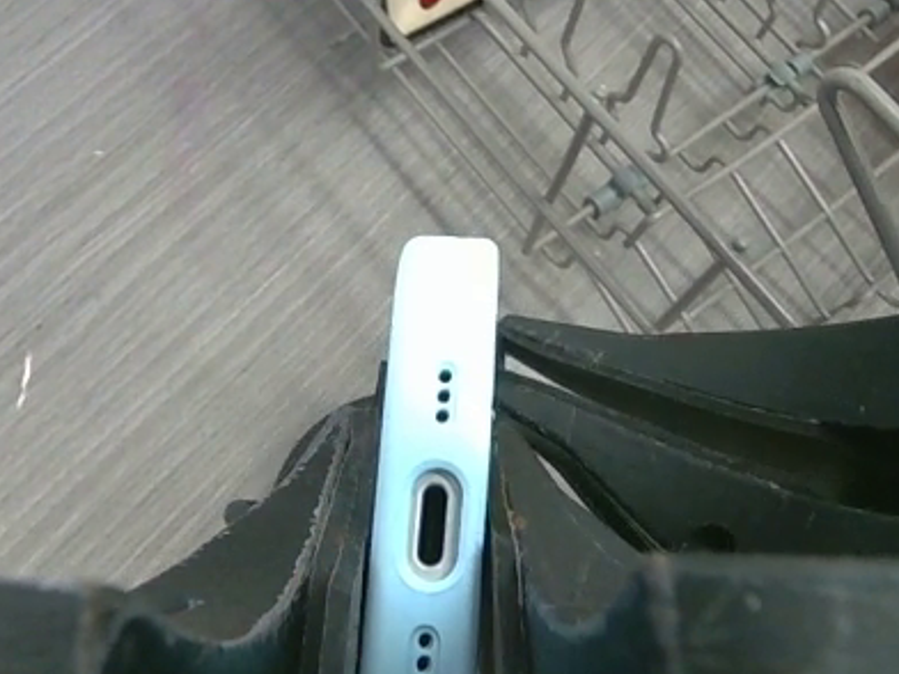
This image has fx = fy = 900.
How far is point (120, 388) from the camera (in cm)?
39.2
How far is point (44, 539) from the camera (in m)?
0.371
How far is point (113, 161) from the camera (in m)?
0.424
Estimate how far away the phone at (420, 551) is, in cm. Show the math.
Physical size ≈ 1.1 cm
Endpoints: (369, 548), (482, 555)
Size in the image = √((482 − 369)² + (555 − 548)²) = 113 px
Depth = focal length × physical size / size in the image = 900 × 1.1 / 113 = 8.8 cm
